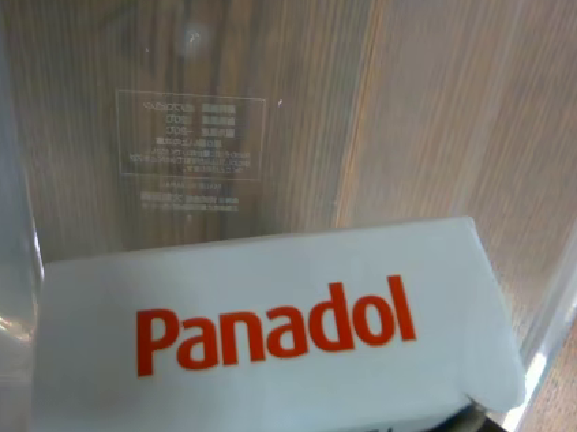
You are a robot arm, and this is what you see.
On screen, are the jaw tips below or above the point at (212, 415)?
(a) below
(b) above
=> b
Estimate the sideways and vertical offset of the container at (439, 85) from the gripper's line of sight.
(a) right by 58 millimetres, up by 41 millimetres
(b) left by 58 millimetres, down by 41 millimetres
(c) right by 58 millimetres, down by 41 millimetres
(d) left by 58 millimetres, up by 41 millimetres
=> a
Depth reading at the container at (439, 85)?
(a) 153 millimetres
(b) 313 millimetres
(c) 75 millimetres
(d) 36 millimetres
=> a
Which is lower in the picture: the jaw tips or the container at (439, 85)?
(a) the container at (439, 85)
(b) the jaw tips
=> b
